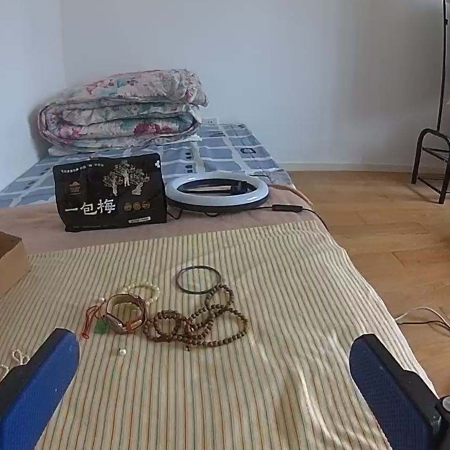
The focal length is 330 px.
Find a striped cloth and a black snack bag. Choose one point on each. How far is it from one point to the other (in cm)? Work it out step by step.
Striped cloth: pixel (251, 446), depth: about 27.1 cm
Black snack bag: pixel (103, 192), depth: about 65.7 cm
Gap across the image: about 40.0 cm
Depth gap = 65.7 - 27.1 = 38.6 cm
Total distance = sqrt(gap across the image^2 + depth gap^2) = sqrt(40.0^2 + 38.6^2) = 55.6 cm
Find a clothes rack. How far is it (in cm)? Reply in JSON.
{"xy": [446, 180], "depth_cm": 147.8}
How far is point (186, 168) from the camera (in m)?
1.069
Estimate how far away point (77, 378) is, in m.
0.346
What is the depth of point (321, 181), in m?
1.842
